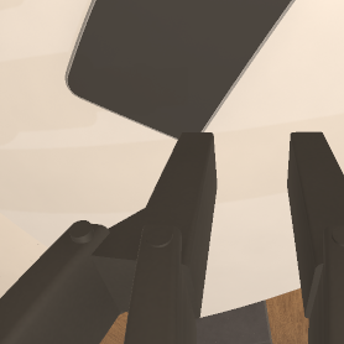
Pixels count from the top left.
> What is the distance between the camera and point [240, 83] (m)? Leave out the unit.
0.153
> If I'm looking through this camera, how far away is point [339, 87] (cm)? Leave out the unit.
14.9
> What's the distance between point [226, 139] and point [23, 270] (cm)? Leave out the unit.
25.9
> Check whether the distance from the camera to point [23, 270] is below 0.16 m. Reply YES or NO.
NO
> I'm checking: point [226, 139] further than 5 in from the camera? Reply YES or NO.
YES
